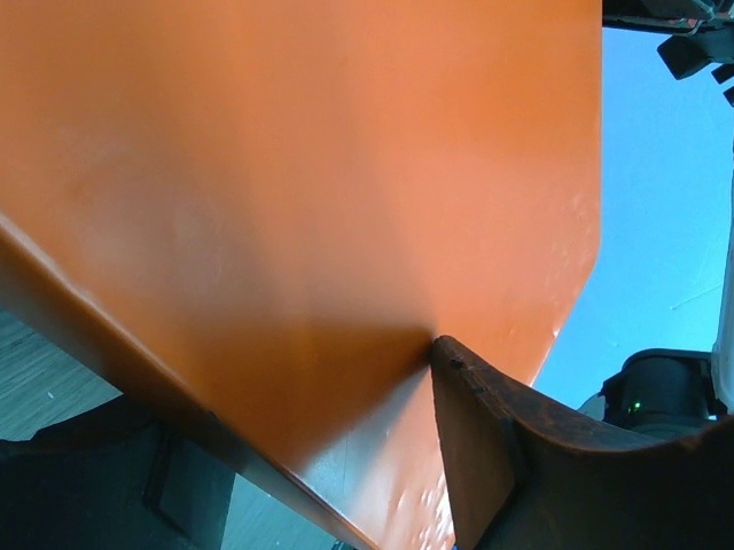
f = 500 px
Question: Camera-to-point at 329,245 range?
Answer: Close to 9.9 cm.

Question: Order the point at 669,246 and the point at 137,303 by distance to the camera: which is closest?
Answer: That would be the point at 137,303.

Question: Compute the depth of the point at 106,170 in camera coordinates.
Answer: Estimated at 6.2 cm.

